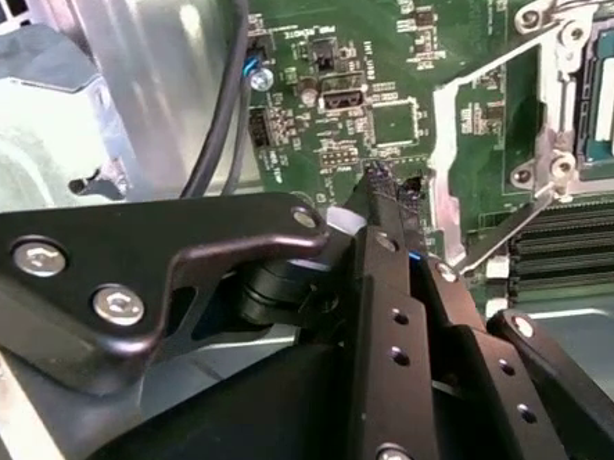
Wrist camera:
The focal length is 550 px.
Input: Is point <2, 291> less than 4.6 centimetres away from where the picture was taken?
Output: No
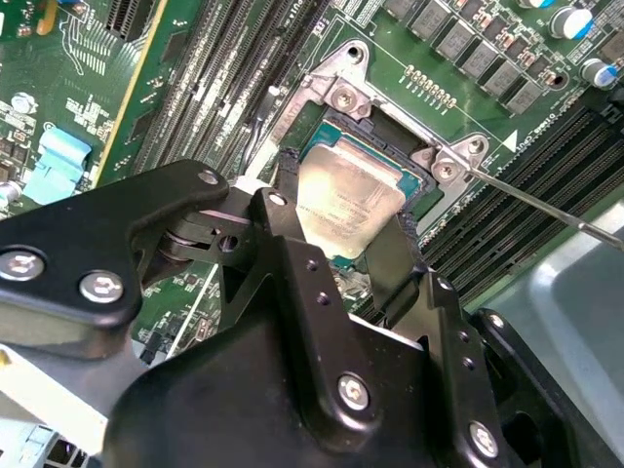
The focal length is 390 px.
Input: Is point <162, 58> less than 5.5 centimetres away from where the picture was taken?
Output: No
